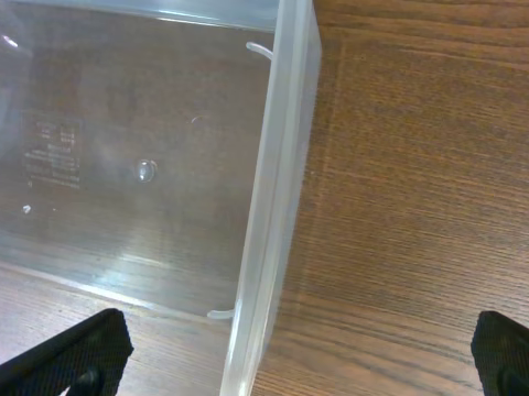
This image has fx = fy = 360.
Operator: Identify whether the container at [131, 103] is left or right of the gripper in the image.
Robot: left
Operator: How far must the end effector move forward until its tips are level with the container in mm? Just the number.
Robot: 131
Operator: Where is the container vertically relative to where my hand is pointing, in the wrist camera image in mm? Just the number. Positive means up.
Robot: 36
